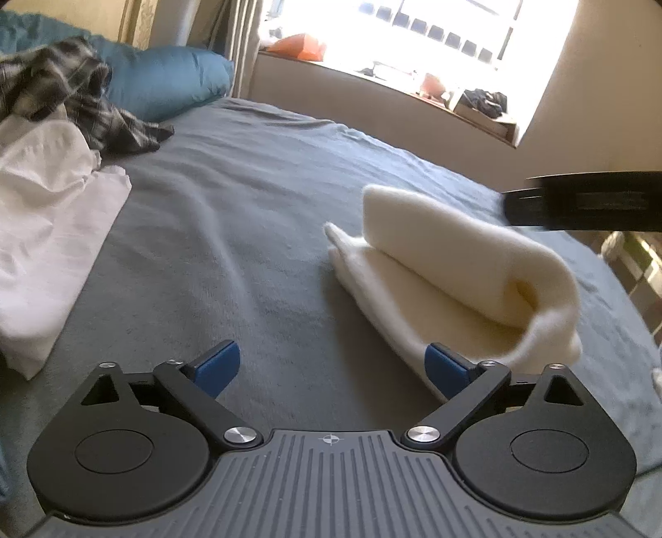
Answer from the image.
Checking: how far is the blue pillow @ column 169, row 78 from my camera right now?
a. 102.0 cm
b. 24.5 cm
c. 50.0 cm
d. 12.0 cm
c

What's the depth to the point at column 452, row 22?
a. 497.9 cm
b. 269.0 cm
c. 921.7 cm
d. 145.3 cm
d

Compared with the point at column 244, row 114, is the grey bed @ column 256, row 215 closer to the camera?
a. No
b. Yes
b

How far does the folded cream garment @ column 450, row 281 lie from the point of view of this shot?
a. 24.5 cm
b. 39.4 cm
a

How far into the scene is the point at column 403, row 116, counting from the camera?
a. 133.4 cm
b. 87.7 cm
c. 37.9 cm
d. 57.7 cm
a

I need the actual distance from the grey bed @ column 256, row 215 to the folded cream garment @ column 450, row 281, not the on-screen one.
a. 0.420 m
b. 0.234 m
b

